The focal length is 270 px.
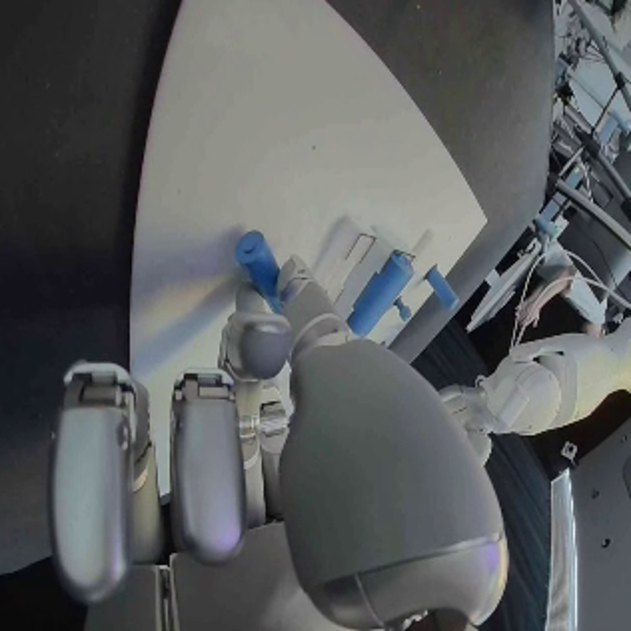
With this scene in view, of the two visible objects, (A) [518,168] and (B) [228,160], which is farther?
(A) [518,168]

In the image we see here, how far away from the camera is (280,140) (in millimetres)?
103

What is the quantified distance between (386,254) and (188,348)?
5.45 inches

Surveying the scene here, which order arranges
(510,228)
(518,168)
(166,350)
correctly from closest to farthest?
(166,350) < (518,168) < (510,228)

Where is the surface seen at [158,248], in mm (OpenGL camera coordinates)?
(-64, 24, -98)

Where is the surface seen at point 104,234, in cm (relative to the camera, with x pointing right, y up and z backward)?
(-7.9, 2.7, -8.2)

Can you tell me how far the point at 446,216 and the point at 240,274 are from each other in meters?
0.210

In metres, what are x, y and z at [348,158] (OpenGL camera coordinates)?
(0.017, 0.065, -0.131)

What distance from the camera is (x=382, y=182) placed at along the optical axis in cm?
15.9

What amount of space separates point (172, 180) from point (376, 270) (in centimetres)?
14.2

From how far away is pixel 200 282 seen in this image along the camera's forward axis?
12.4 centimetres

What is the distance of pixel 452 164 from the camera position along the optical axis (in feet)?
0.633

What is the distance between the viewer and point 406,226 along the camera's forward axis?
21.2cm

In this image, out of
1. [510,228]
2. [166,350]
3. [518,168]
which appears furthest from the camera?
[510,228]

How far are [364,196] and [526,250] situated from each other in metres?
1.780

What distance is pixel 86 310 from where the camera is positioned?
0.304 ft

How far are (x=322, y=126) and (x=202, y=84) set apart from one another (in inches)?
2.15

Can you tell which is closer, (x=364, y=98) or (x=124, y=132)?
(x=124, y=132)

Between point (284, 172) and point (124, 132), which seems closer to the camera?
point (124, 132)

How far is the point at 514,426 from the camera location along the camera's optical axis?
32.4 centimetres

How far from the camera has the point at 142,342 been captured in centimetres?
12.2

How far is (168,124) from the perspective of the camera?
0.239 feet

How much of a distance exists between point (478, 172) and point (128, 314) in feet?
0.988
